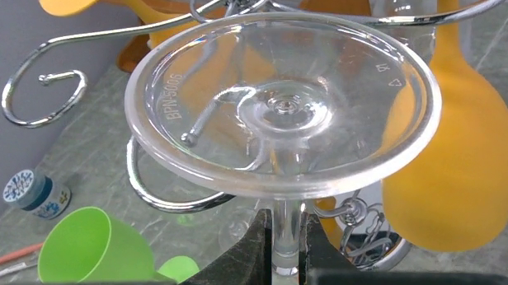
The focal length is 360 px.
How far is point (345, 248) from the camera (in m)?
0.412
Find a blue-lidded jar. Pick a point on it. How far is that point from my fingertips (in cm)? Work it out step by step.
Where the fingertips would meet: at (292, 223), depth ≈ 14.9 cm
Blue-lidded jar: at (34, 193), depth ≈ 57.2 cm
Ahead = object depth - fingertip depth = 57.2 - 14.9 = 42.3 cm
Right of the fingertips ≈ -43.5 cm
Down from the fingertips ≈ 0.7 cm
Distance = sqrt(ahead^2 + right^2 + down^2) = sqrt(42.3^2 + (-43.5)^2 + 0.7^2) = 60.7 cm
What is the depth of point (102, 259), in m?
0.324
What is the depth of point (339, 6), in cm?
44.3
